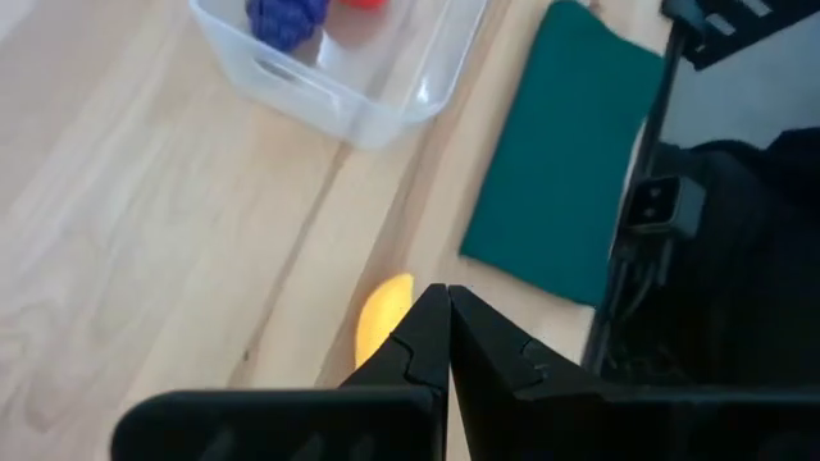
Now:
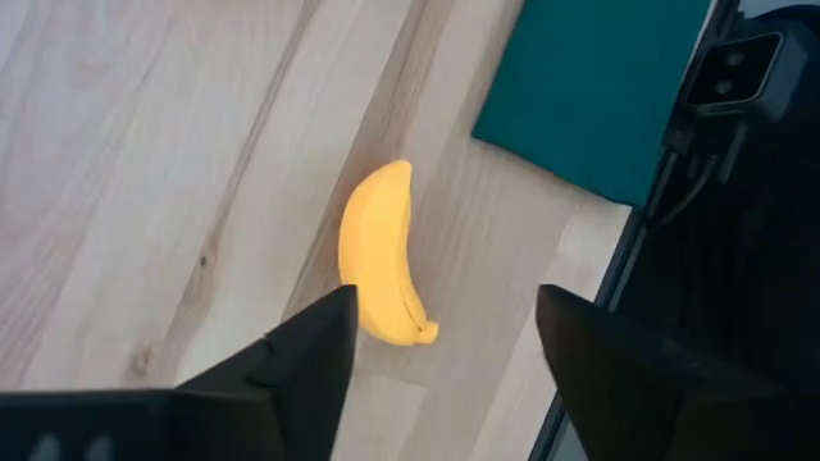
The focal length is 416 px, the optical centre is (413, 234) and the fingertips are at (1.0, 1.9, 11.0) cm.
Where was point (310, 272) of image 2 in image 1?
[330, 366]
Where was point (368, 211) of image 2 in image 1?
[379, 314]
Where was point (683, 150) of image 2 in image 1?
[631, 259]
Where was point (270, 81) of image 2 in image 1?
[306, 217]
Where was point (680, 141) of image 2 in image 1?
[628, 253]
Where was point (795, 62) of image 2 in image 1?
[696, 195]
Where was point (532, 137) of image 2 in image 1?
[507, 253]
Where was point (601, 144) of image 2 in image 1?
[562, 256]
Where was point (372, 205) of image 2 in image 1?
[382, 309]
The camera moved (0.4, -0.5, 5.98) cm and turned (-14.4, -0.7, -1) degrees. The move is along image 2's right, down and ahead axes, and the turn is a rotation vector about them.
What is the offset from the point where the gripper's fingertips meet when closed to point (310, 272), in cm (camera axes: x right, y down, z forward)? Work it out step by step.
In image 1: (330, 366)
Lens distortion: small
With the camera's turn undone = (330, 366) rotated by (14.4, 0.7, 1) degrees = (338, 256)
Disparity in x = 338 - 310 = 28 px
Pixels from centre = 338 - 413 = -75 px
Depth = (focal length × move right - pixels from centre × move ahead) / disparity = (416 × 0.4 - (-75) × 5.98) / 28 = (166.4 - (-448.5)) / 28 = 614.9 / 28 = 22.0 cm
Right of the camera = (x - centre x) × depth / focal length = (310 - 413) × 22.0 / 416 = -5.4 cm
Down from the camera = (y - centre y) × depth / focal length = (272 - 234) × 22.0 / 416 = 2.0 cm
Offset = (right, down, depth) - fingertips = (-5.4, 2.0, 22.0) - (1.0, 1.9, 11.0) = (-6.4, 0.1, 11.0) cm
Would closing now pinch that exact spot? no
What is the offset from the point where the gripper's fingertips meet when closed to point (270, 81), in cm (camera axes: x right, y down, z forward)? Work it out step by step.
In image 1: (306, 217)
Lens distortion: small
With the camera's turn undone = (306, 217) rotated by (14.4, 0.7, 1) degrees = (308, 107)
Disparity in x = 308 - 270 = 38 px
Pixels from centre = 308 - 413 = -105 px
Depth = (focal length × move right - pixels from centre × move ahead) / disparity = (416 × 0.4 - (-105) × 5.98) / 38 = (166.4 - (-627.9)) / 38 = 794.3 / 38 = 20.9 cm
Right of the camera = (x - centre x) × depth / focal length = (270 - 413) × 20.9 / 416 = -7.2 cm
Down from the camera = (y - centre y) × depth / focal length = (81 - 234) × 20.9 / 416 = -7.7 cm
Offset = (right, down, depth) - fingertips = (-7.2, -7.7, 20.9) - (1.0, 1.9, 11.0) = (-8.2, -9.6, 9.9) cm
Would closing now pinch that exact spot? no
